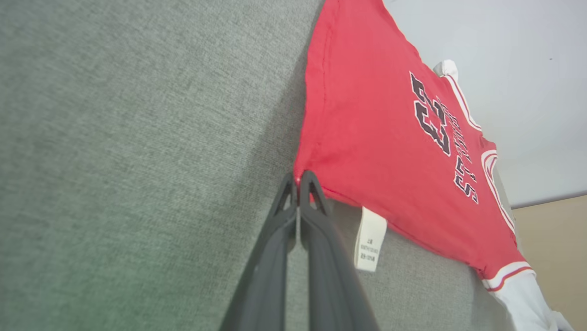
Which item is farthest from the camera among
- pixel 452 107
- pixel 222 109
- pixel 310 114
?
pixel 452 107

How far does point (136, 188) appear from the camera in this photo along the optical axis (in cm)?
9.3

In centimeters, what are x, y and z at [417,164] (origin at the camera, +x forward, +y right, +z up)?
(22.8, 12.0, 0.1)

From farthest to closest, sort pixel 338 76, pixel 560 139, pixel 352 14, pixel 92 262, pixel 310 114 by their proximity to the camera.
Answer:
pixel 560 139, pixel 352 14, pixel 338 76, pixel 310 114, pixel 92 262

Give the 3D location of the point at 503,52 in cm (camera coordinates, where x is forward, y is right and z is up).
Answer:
(56.2, 51.2, 27.7)

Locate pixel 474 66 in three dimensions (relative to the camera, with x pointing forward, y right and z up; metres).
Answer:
(0.606, 0.468, 0.257)

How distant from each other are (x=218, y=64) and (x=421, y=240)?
0.205 meters

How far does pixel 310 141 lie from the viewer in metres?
0.143

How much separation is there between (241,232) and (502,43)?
75.0cm

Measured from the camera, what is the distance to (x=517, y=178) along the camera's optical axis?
966mm

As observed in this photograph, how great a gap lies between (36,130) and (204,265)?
7.8 cm

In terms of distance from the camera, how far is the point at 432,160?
25.3 centimetres

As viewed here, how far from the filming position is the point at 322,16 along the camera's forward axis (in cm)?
19.2

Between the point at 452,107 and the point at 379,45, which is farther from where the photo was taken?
the point at 452,107

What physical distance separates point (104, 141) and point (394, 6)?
2.041 feet

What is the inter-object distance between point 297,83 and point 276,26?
0.139ft

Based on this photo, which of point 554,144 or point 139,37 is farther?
point 554,144

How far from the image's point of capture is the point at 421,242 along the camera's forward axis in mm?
203

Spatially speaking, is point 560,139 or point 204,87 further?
point 560,139

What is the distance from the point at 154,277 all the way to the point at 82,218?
33 millimetres

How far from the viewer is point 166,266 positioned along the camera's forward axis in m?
0.093

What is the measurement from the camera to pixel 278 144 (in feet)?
0.452

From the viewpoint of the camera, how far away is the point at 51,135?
0.081 m
